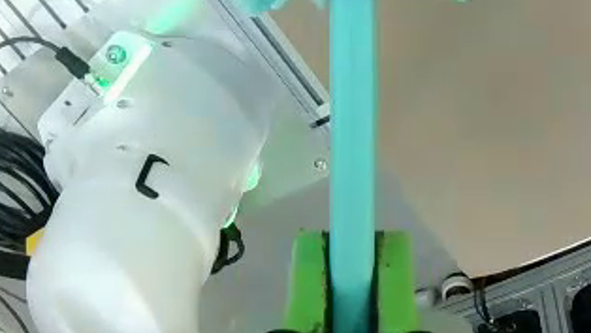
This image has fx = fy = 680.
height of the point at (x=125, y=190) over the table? 3.8 cm
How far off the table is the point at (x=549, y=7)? 0.0 cm
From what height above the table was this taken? 33.5 cm
